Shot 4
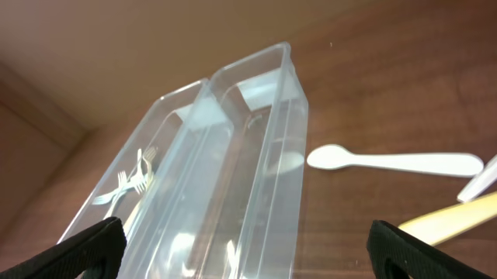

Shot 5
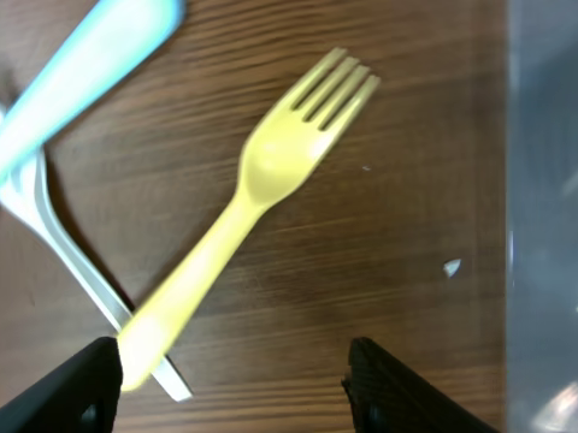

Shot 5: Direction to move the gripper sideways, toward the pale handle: left.
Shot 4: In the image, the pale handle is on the right.
